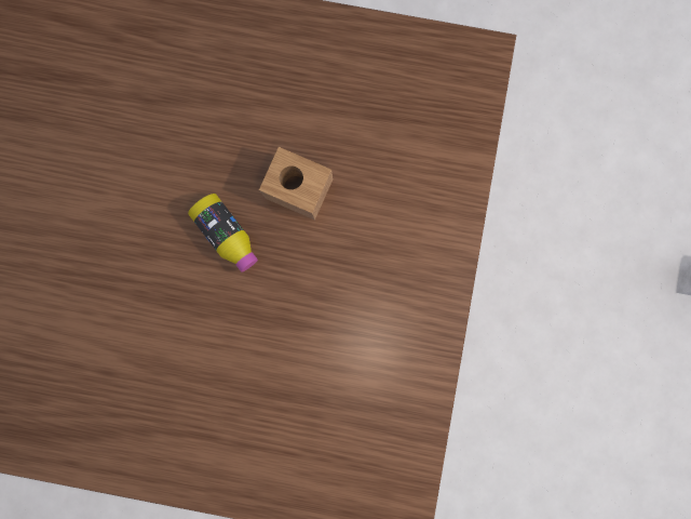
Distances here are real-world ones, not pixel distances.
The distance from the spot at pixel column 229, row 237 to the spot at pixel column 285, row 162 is 13.2 cm.
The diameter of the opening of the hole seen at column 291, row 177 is 3.4 cm.
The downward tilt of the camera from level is 86 deg.
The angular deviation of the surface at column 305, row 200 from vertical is 90 deg.
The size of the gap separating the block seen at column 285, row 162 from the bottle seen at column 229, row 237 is 5.3 cm.
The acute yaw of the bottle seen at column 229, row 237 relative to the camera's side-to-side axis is 52 deg.
